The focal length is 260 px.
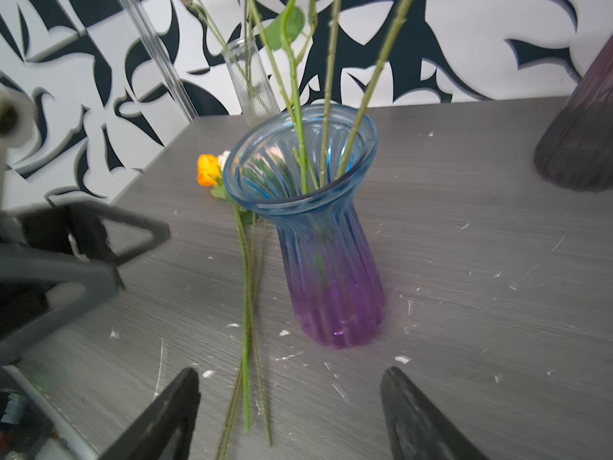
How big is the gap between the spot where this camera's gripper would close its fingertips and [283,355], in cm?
23.0

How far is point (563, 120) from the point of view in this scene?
347mm

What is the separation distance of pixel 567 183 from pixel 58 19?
100.1cm

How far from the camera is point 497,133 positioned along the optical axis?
1.477 ft

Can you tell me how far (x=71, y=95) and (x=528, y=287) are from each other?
93.4 cm

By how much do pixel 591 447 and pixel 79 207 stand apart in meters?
0.45

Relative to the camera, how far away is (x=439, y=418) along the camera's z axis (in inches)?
2.76

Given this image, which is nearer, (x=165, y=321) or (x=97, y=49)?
(x=165, y=321)

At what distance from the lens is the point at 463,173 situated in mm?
412

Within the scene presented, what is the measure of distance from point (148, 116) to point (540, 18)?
3.025 ft

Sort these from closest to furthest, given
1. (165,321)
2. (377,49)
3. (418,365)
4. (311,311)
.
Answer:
(311,311) → (418,365) → (165,321) → (377,49)

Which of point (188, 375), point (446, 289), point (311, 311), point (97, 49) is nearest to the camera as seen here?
point (188, 375)

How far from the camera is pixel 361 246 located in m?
0.22

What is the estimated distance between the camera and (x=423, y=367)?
0.873 feet

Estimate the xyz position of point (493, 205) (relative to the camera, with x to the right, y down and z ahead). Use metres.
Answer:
(0.254, -0.031, 0.365)

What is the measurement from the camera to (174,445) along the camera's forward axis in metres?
0.07

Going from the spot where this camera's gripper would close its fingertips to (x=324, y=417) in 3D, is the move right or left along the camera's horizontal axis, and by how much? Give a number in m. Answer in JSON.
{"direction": "right", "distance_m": 0.023}

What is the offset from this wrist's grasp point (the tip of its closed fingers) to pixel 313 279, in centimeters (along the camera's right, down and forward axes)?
(1.1, -1.4, 11.7)

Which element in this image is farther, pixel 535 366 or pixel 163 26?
pixel 163 26

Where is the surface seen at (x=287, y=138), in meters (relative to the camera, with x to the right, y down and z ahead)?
(-0.015, -0.065, 0.196)

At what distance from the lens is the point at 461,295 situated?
0.30 meters

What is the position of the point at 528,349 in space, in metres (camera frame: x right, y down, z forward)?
(0.212, 0.107, 0.257)

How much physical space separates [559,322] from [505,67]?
1.501 feet

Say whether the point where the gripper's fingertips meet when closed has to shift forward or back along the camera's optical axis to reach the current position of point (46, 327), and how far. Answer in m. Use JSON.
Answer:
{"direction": "forward", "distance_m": 0.028}

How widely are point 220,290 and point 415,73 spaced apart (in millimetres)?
568

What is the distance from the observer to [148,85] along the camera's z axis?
750 mm
